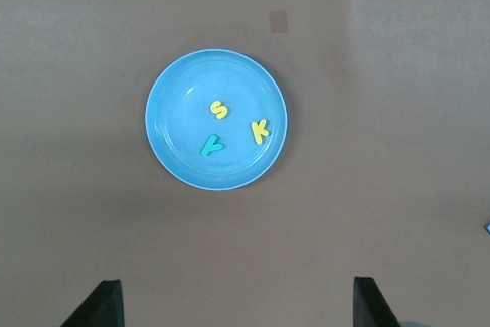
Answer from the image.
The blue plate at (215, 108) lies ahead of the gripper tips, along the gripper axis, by 39.8cm.
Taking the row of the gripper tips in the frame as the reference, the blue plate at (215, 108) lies above it.
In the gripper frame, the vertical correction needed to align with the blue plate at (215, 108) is 7.0cm up.
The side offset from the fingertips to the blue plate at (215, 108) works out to 6.0cm left.
